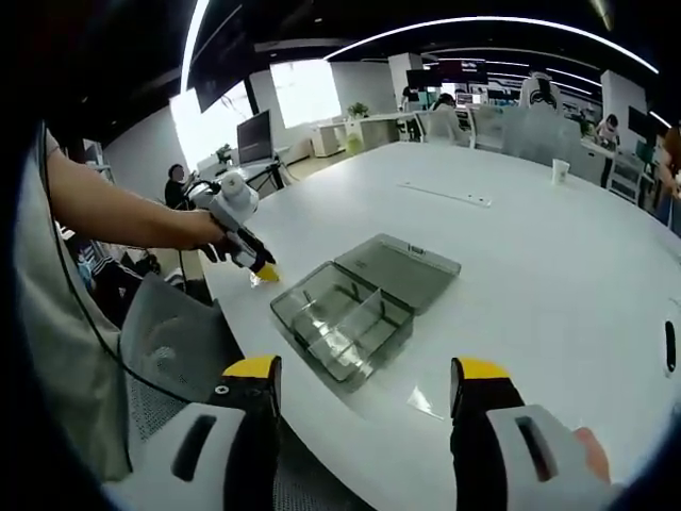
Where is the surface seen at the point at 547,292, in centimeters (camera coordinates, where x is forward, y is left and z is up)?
(25.1, -29.6, -5.1)

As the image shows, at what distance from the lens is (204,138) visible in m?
2.848

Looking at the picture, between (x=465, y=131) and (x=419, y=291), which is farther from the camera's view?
(x=465, y=131)

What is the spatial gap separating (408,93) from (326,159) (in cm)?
221.8

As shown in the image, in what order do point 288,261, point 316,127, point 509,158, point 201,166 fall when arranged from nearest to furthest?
point 288,261, point 509,158, point 201,166, point 316,127

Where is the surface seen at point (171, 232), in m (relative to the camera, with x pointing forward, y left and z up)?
(0.251, 0.281, 0.040)

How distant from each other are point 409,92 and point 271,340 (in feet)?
15.857

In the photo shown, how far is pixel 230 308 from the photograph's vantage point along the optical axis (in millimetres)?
369

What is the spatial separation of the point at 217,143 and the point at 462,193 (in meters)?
4.174

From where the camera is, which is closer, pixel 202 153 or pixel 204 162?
pixel 204 162

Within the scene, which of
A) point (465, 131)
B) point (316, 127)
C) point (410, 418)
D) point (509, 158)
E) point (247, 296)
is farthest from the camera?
point (316, 127)

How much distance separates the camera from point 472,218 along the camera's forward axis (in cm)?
44.0

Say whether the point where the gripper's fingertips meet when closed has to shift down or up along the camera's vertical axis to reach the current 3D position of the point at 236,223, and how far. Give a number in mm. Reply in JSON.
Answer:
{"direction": "up", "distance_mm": 111}

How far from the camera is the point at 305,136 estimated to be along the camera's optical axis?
13.632ft

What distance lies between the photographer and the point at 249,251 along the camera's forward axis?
344 mm

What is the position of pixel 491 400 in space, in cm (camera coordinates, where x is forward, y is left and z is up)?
(6.1, -5.1, -5.4)

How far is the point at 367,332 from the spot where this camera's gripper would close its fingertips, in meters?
0.162

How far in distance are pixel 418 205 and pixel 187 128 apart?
431.4 cm

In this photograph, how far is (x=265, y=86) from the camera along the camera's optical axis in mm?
3164

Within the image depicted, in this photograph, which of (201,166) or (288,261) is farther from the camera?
(201,166)

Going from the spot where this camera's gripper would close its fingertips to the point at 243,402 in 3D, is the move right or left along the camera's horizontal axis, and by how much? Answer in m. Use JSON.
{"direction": "left", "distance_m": 0.054}

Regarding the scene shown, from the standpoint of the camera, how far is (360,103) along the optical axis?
365.2 centimetres

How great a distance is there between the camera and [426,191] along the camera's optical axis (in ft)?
1.927

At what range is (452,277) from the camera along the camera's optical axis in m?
0.302

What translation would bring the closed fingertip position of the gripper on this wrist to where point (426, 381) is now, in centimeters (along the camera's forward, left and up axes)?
(8.7, -6.6, -8.2)

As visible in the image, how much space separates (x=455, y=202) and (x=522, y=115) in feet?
2.727

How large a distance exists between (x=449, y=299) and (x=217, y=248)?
0.377 m
